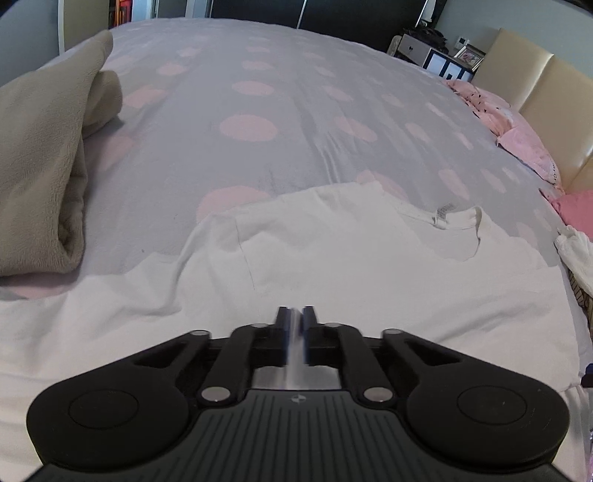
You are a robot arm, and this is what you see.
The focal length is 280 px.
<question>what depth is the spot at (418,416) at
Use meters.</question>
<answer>roughly 0.049 m</answer>
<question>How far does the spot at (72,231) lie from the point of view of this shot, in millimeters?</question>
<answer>roughly 155 mm</answer>
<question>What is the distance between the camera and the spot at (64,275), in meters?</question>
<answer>roughly 0.149 m</answer>
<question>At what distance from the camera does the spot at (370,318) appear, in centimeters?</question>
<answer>roughly 19.6 cm</answer>
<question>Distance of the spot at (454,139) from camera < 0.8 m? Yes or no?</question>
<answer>yes</answer>
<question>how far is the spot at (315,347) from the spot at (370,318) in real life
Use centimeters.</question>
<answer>roughly 10.8 cm</answer>
